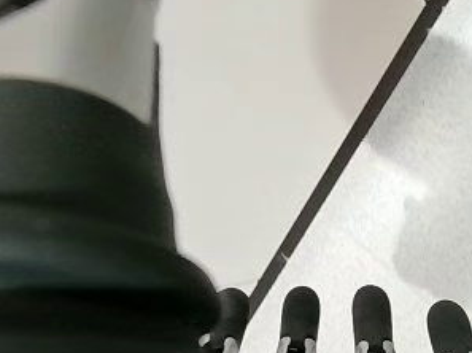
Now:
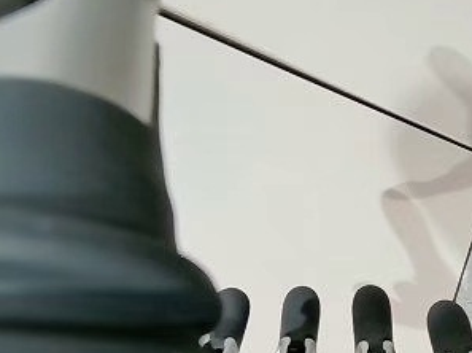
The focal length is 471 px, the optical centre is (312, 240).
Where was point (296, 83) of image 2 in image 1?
out of view
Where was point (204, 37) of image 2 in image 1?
out of view
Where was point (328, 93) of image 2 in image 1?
out of view
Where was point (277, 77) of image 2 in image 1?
out of view
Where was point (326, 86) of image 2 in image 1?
out of view
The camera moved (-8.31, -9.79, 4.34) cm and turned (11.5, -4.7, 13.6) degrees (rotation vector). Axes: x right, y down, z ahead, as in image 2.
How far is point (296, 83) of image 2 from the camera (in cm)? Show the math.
In image 1: out of view, so can't triangulate
Estimated depth ≈ 23.6 cm
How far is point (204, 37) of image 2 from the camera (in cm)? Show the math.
In image 1: out of view, so can't triangulate
Estimated depth ≈ 18.6 cm
